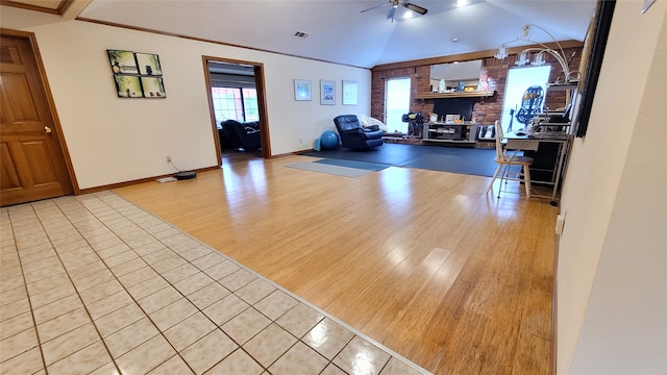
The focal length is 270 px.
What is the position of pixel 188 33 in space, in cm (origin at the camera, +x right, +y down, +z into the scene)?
(-249, -263, 467)

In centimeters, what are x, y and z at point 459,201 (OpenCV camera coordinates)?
(150, 17, 326)

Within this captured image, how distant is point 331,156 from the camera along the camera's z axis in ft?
21.4

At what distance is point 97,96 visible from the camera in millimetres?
3986

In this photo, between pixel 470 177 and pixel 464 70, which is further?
pixel 464 70

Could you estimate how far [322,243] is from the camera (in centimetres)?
236

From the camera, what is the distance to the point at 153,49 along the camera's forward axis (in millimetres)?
4398

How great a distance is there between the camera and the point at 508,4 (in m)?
4.71

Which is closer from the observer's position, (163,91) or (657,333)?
(657,333)

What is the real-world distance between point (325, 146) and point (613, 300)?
22.9 feet

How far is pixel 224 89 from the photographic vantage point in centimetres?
925

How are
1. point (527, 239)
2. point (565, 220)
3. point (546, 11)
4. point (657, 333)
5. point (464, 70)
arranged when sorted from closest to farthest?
point (657, 333) < point (565, 220) < point (527, 239) < point (546, 11) < point (464, 70)

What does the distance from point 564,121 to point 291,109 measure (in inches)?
208

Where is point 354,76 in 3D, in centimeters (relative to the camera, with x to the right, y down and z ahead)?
(66, -343, 842)

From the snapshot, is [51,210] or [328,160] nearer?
[51,210]

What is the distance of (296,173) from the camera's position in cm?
497

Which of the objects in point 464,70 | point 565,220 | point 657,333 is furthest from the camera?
point 464,70

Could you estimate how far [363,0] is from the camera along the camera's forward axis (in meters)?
5.01

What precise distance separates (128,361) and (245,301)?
1.94ft

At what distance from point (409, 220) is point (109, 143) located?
4.53 m

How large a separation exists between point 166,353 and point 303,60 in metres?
6.77

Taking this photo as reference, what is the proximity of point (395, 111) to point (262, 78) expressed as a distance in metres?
4.63

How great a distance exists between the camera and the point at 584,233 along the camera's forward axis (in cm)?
107
